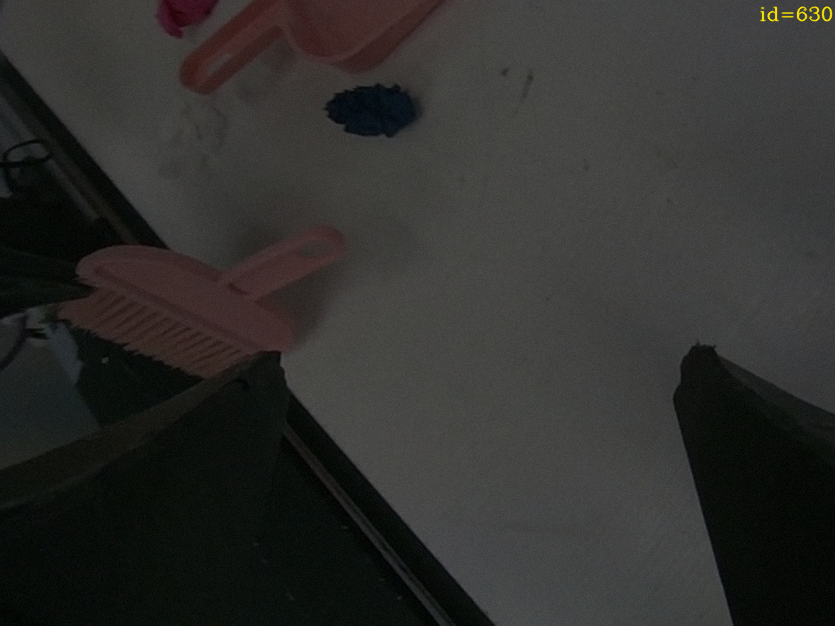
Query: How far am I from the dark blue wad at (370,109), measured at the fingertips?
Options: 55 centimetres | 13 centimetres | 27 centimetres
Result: 27 centimetres
